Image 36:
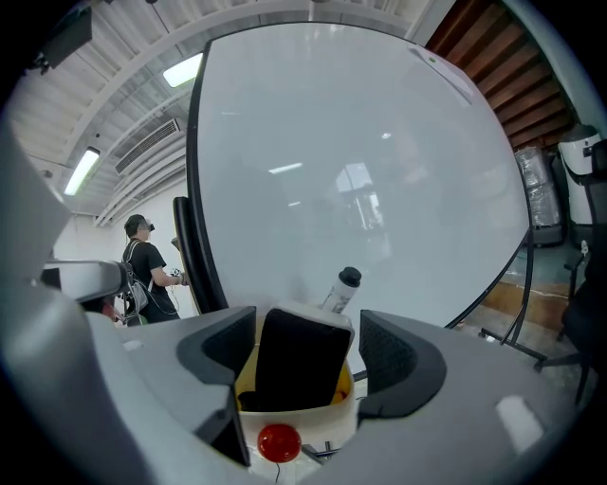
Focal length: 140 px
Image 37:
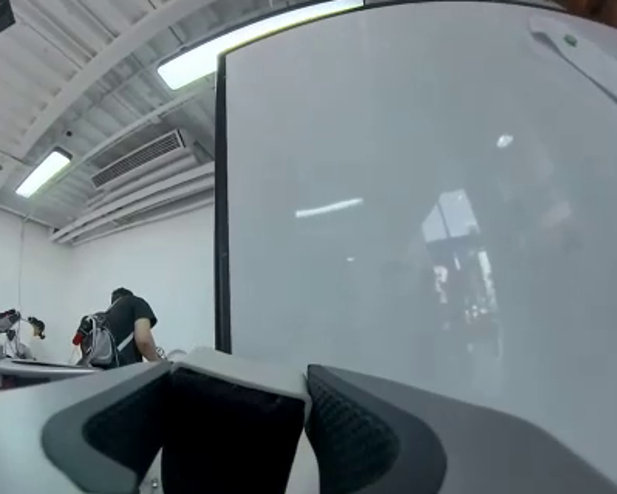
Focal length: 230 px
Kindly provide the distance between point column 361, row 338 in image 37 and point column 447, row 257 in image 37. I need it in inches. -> Around 4.5 inches.
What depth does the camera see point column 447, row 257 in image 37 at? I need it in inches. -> Estimated at 9.0 inches.
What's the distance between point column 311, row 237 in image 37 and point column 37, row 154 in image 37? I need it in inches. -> I get 121.8 inches.
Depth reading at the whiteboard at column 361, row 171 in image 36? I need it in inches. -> Somewhere near 6.6 inches.
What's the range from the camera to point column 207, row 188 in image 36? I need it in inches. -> 6.0 inches, roughly.
